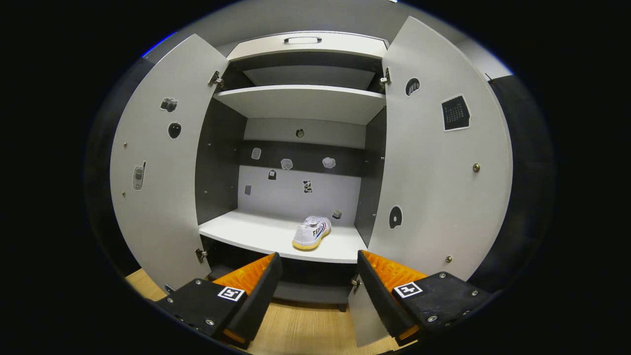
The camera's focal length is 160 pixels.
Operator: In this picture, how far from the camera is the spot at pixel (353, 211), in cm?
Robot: 64.1
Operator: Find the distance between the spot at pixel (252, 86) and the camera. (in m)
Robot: 0.539
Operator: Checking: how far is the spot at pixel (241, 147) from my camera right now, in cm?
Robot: 63.6
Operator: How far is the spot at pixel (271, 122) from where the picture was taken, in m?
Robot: 0.627
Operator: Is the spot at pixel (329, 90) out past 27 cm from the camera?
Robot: Yes.
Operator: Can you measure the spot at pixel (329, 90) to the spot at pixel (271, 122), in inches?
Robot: 14.3
